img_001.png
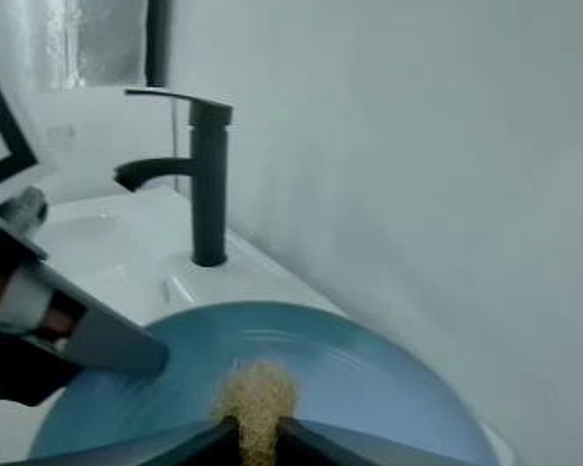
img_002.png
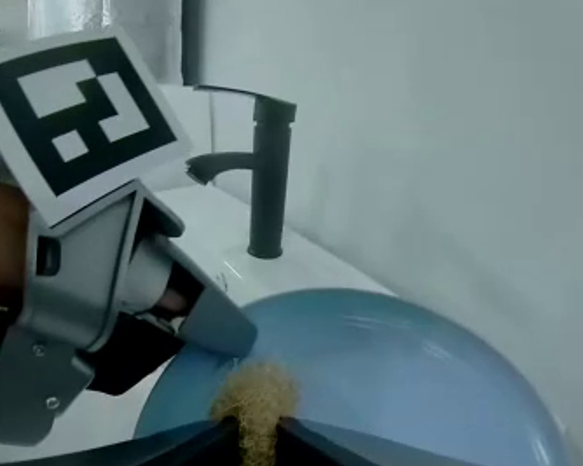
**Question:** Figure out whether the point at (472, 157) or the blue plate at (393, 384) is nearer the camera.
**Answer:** The blue plate at (393, 384)

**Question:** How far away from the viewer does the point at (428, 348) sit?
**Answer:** About 18.5 cm

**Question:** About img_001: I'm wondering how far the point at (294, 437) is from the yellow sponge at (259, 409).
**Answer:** About 2.3 cm

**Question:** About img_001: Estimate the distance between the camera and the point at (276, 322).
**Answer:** About 19.2 cm

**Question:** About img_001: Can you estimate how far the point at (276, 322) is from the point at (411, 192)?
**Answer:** About 15.3 cm

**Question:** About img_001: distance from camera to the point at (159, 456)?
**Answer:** About 5.1 cm

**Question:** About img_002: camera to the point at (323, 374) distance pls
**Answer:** About 17.2 cm

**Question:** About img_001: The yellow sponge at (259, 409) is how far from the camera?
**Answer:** About 9.0 cm

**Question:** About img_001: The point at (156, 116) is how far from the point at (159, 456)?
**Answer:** About 66.7 cm

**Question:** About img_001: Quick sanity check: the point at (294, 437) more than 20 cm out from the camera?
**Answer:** No

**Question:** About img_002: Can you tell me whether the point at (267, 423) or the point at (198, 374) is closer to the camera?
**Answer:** The point at (267, 423)

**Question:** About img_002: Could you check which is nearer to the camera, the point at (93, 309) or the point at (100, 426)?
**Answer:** The point at (93, 309)

